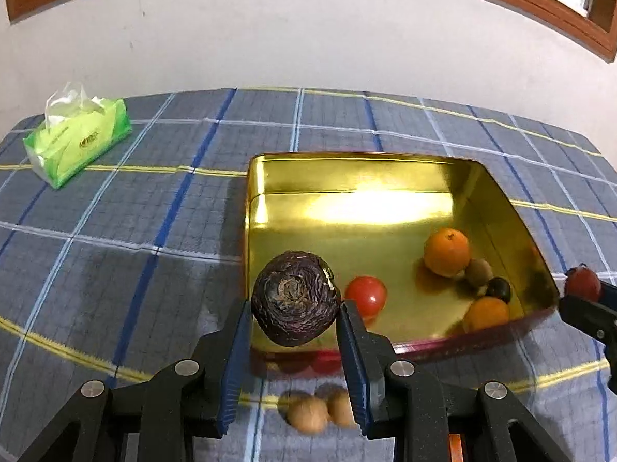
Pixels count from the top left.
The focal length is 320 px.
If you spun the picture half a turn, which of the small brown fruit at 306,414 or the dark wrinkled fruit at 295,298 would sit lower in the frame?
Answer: the dark wrinkled fruit
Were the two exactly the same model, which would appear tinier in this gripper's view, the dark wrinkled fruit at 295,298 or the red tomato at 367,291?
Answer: the red tomato
